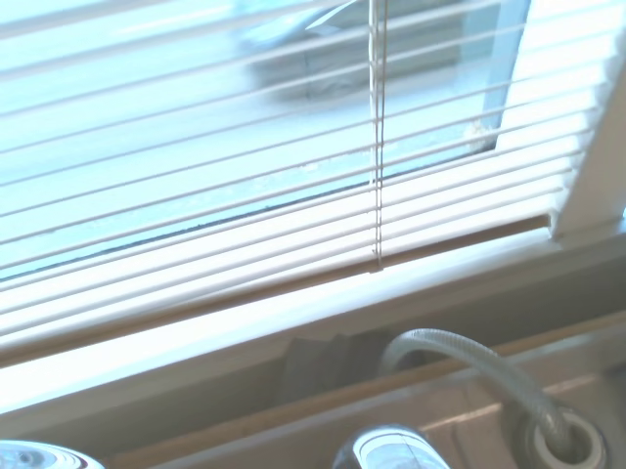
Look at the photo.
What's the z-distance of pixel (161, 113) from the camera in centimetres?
32.3 centimetres.

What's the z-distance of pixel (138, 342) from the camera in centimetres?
49.6 centimetres.

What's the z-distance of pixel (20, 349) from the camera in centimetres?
44.0 centimetres.

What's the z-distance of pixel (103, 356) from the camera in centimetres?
48.9 centimetres.

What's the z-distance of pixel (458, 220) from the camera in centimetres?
50.0 centimetres.

